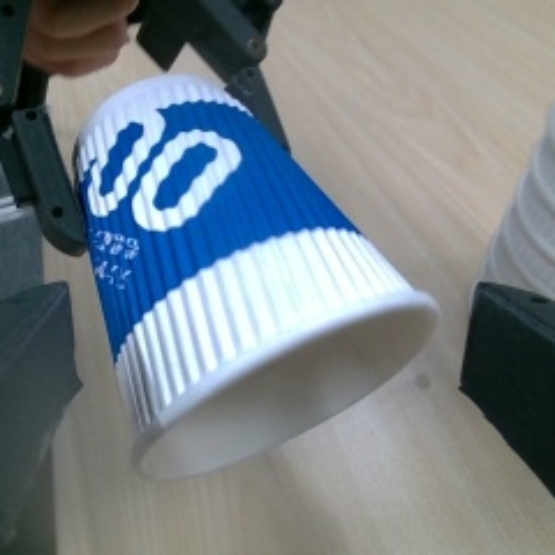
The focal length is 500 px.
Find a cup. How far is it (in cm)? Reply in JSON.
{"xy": [267, 317], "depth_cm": 8.6}
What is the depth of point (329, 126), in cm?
32.8
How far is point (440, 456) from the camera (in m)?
0.183
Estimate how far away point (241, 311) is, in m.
0.087
